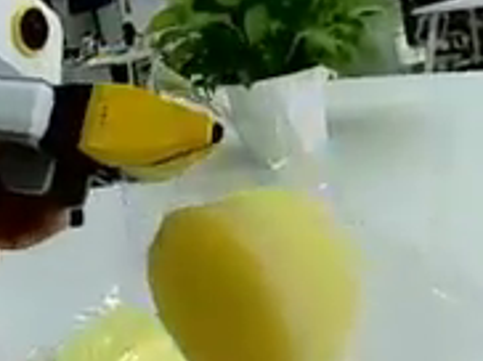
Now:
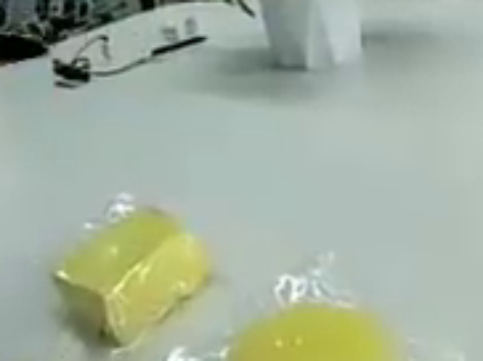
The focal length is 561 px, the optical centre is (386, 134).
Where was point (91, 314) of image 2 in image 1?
out of view
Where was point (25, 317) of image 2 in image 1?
out of view
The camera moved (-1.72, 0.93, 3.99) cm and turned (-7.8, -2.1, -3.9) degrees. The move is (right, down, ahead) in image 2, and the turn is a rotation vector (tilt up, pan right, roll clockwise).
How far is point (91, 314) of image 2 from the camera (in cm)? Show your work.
Match in image 1: out of view, so can't triangulate
Estimated depth ≈ 30.5 cm
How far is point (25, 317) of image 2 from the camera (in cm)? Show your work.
Match in image 1: out of view, so can't triangulate
Estimated depth ≈ 33.0 cm
